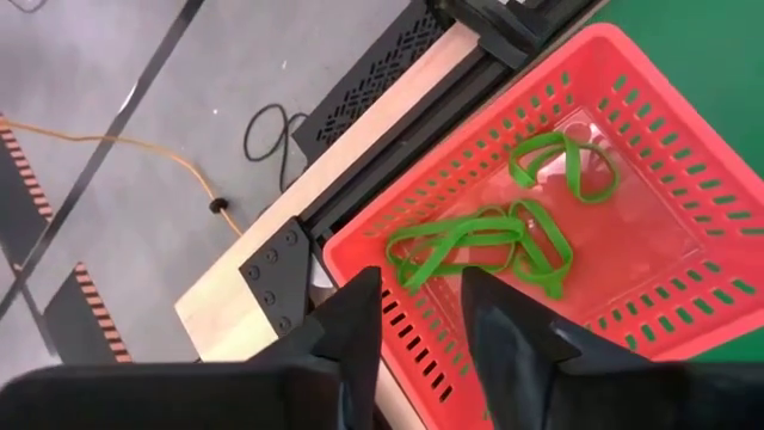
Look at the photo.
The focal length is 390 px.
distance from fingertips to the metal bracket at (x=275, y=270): 161 millimeters
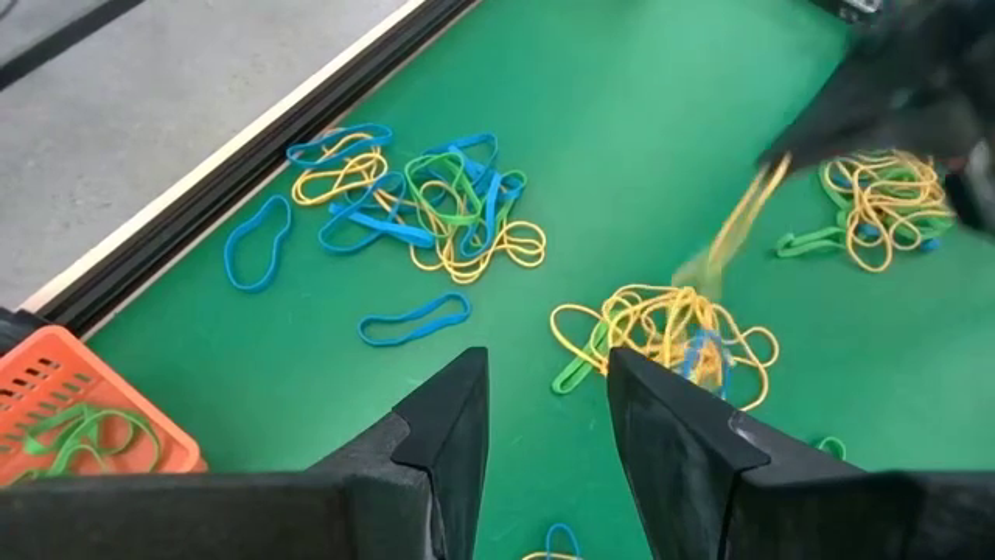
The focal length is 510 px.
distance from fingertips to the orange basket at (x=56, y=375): 309 millimeters
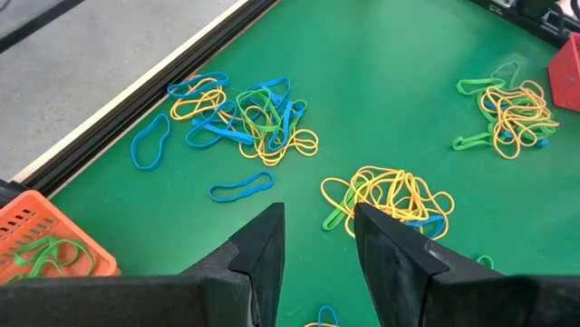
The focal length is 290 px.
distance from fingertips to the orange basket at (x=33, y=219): 309 millimeters
